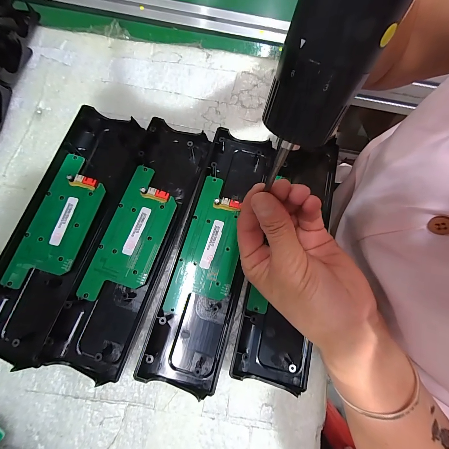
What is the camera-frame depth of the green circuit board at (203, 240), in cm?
23.6
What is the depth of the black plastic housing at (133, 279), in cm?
23.7
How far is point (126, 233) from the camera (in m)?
0.229
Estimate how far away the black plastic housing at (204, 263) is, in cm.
23.7
